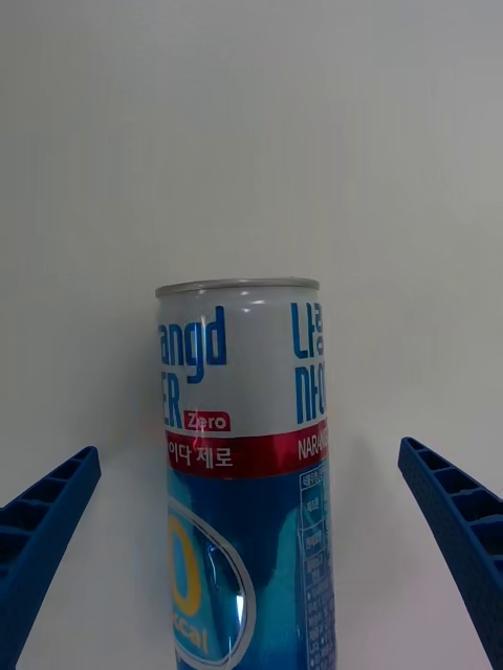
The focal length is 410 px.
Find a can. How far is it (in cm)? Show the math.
Position in the image: (248, 470)
Edges: (168, 480), (328, 472)
Size in pixels = √((328 - 168)² + (480 - 472)²) = 160 px
Actual size ≈ 4.8 cm
Depth = focal length × actual size / size in pixels = 410 × 4.8 / 160 = 12.3 cm
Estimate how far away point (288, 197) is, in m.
0.169
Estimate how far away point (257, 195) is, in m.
0.165
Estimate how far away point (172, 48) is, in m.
0.153
